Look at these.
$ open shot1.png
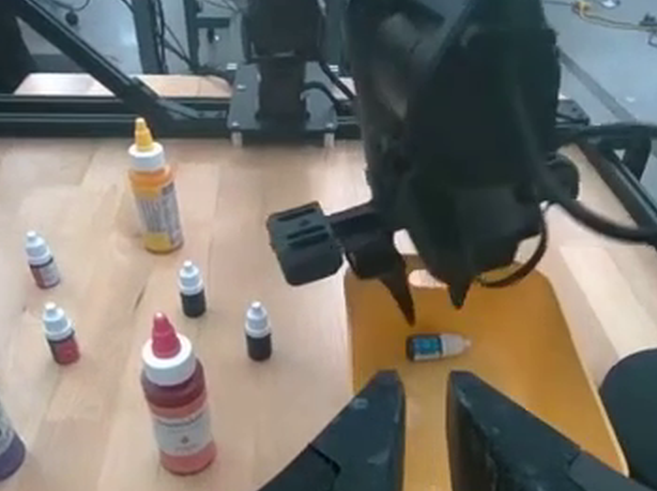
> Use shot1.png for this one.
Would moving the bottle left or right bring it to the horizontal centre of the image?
right
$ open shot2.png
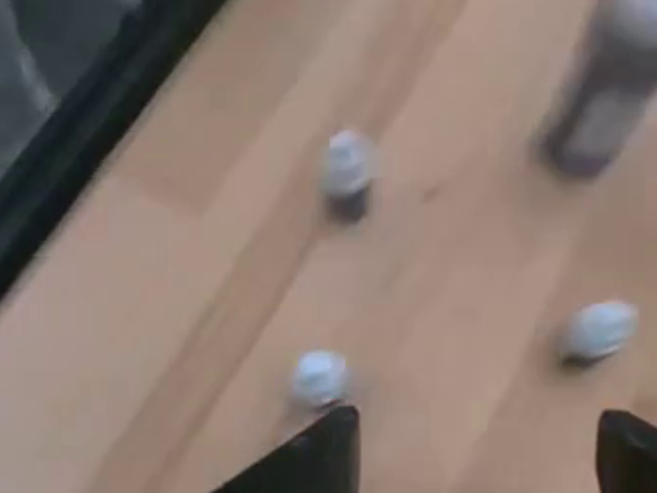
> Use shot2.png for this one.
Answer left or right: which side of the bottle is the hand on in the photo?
left
